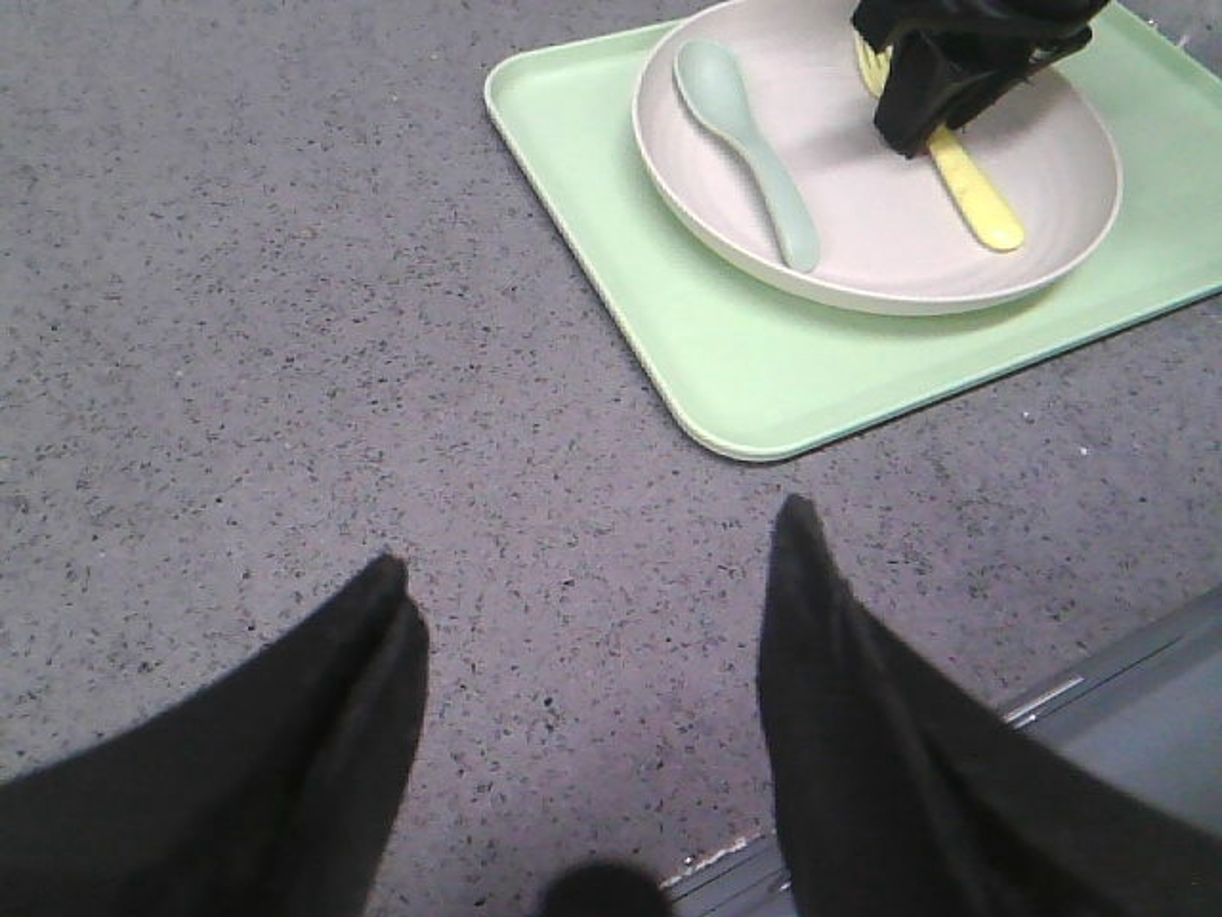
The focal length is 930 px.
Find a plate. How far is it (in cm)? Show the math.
Pixel: (902, 256)
Endpoints: (636, 84), (1101, 240)
Span in pixels = √((1101 - 636)² + (240 - 84)²) = 490 px
True span ≈ 21.7 cm
Depth = focal length × true span / span in pixels = 930 × 21.7 / 490 = 41.2 cm
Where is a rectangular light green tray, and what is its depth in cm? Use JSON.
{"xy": [770, 373], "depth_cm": 38.0}
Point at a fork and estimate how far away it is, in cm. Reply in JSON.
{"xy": [995, 224], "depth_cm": 43.0}
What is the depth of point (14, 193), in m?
0.418
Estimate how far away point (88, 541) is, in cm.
32.1
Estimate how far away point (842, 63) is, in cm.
50.3
